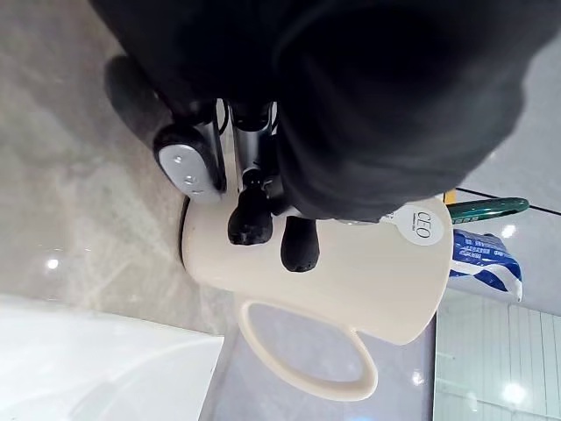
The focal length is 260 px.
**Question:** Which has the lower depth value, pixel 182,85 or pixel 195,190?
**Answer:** Pixel 182,85

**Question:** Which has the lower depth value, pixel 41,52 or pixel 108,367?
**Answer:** Pixel 41,52

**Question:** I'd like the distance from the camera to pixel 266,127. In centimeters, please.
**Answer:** About 8.9 cm

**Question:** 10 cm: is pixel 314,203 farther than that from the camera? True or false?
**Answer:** False

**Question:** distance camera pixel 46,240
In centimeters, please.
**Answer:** About 7.5 cm

